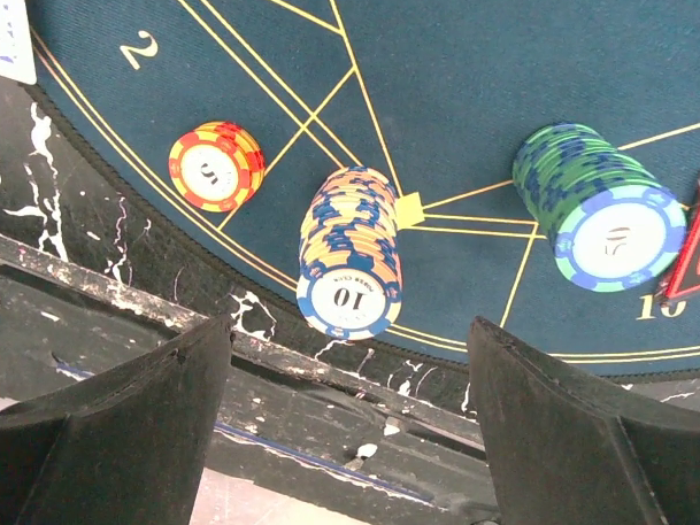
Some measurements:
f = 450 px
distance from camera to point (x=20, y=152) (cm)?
23.6 cm
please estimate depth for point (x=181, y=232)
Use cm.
24.4 cm
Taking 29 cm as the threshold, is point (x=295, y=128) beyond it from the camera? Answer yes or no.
No
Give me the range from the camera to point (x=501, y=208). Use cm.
21.7 cm
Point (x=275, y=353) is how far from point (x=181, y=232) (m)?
0.099 m
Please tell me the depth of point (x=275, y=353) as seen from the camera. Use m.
0.293 m
